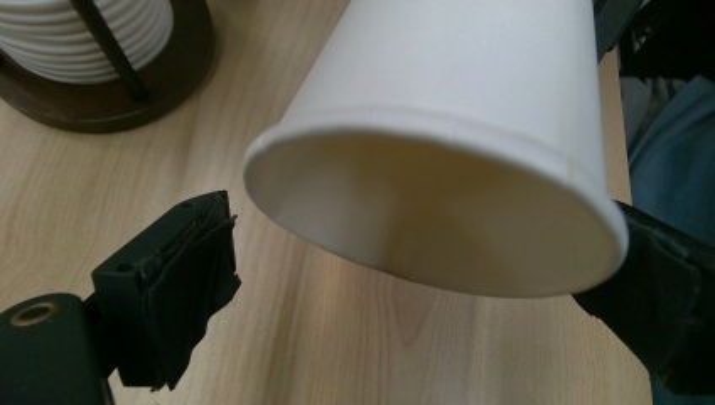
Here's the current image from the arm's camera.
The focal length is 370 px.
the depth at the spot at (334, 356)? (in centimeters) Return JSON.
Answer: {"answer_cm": 16.1}
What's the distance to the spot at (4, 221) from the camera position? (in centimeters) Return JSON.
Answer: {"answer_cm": 15.6}
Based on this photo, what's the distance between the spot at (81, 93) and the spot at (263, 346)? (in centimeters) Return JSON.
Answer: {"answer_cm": 14.2}
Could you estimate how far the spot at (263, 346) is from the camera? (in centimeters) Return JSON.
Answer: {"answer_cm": 15.8}
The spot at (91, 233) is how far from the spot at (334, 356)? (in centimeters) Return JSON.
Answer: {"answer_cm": 12.0}
